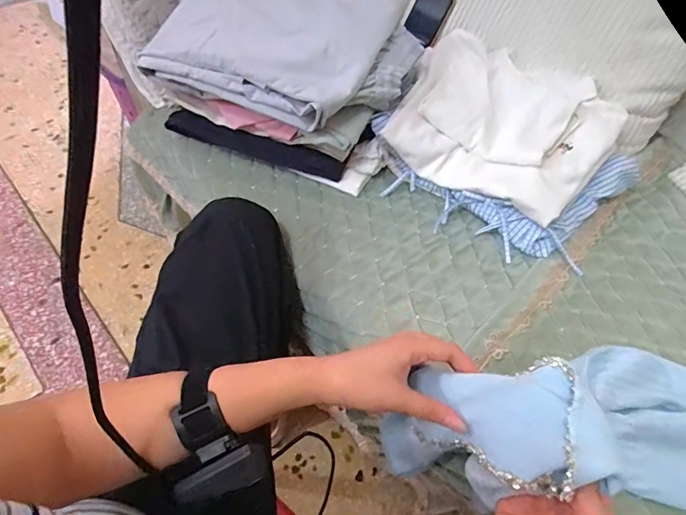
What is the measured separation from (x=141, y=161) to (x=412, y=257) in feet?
2.17

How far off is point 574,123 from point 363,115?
33.1 cm

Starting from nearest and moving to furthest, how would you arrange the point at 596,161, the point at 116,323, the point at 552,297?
1. the point at 552,297
2. the point at 596,161
3. the point at 116,323

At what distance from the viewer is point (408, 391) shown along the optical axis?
0.35 m

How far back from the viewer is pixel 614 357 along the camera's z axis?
501 mm

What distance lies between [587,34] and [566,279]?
44.4cm

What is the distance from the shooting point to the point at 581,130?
26.11 inches

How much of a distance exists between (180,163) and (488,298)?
0.60 m

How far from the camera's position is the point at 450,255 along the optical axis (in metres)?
0.61

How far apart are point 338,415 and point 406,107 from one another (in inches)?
22.99

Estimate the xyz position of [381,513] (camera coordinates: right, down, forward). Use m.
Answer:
(0.073, 0.481, 0.800)

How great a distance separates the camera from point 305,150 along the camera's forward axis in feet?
2.26

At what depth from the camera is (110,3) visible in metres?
0.80

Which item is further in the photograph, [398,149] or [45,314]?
[45,314]

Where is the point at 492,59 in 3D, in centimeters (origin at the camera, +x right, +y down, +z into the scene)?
(26.3, -34.7, 74.6)

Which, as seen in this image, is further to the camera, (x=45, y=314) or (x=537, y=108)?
(x=45, y=314)

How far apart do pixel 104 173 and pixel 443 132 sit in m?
1.30

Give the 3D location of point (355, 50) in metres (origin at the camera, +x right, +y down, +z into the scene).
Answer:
(0.019, -0.311, 0.640)

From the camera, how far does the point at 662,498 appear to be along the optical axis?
43.1cm

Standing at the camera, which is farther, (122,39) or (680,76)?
(122,39)

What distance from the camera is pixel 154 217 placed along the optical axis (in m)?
1.26

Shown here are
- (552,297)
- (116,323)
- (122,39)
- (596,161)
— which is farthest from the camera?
(116,323)

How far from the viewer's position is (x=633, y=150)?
740 mm
